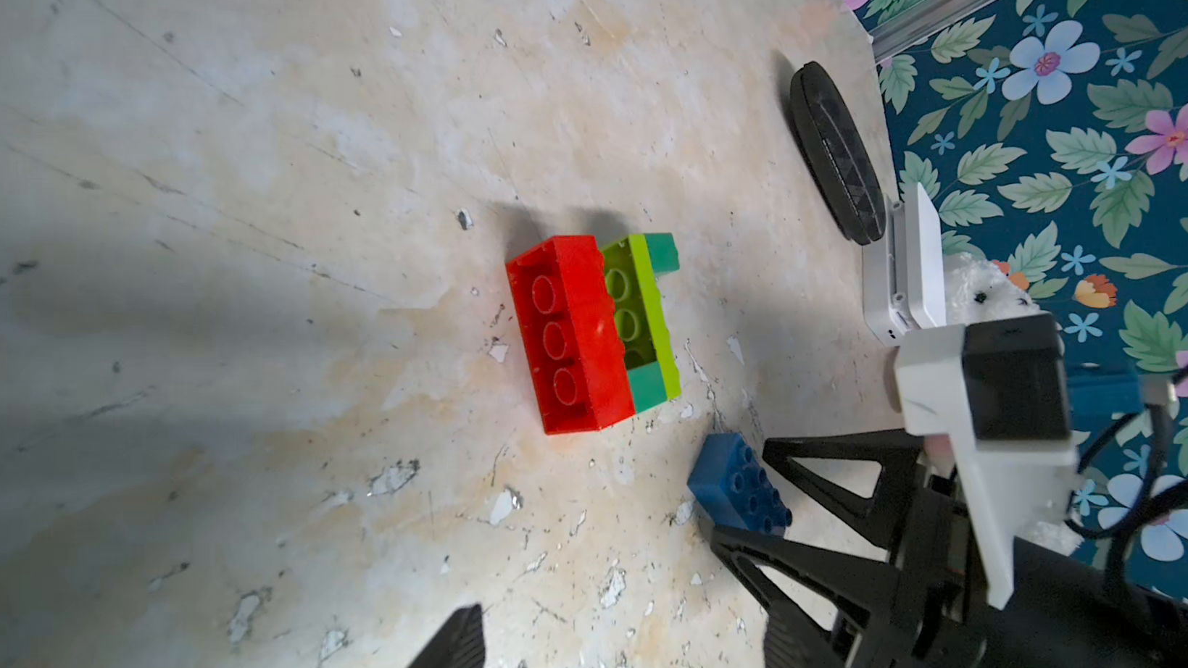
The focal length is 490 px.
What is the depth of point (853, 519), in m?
0.242
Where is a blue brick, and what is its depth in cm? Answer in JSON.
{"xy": [736, 494], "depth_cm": 23.3}
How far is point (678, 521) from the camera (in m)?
0.231
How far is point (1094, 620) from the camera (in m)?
0.168
